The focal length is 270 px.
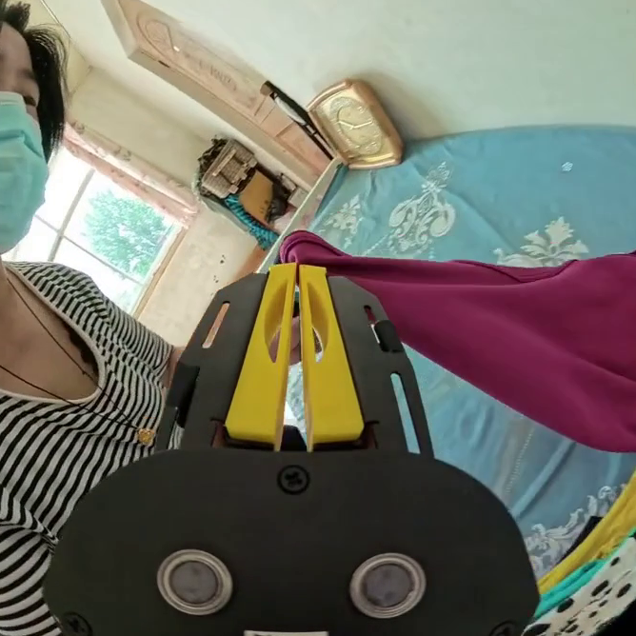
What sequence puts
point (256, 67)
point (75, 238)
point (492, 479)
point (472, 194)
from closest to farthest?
point (492, 479) → point (472, 194) → point (256, 67) → point (75, 238)

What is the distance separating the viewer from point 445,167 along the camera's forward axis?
694 millimetres

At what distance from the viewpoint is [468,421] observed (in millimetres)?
419

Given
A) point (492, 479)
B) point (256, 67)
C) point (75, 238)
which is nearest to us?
point (492, 479)

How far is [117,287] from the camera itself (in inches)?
124.28

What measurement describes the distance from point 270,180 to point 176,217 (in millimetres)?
1291

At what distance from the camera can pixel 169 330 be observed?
3507 millimetres

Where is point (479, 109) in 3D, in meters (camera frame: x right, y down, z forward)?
(0.495, -0.576, 0.549)

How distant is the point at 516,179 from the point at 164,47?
2.236 m

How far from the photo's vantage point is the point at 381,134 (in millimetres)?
841

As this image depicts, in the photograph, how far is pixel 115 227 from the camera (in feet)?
9.151

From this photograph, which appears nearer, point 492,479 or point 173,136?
point 492,479

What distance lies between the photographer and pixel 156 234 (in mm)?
3046

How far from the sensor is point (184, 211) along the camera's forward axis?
9.244 ft

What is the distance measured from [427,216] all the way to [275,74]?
0.985 m

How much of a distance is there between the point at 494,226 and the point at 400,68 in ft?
1.851

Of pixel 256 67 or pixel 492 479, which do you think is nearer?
pixel 492 479

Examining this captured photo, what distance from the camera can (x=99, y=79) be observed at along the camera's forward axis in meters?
1.650

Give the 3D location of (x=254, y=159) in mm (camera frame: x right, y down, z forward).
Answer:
(-600, -1512, 2228)

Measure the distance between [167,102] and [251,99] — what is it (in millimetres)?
1452

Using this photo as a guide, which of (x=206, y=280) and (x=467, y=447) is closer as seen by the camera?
(x=467, y=447)

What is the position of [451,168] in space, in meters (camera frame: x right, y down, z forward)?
(0.416, -0.432, 0.671)

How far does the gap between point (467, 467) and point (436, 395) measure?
0.493 feet
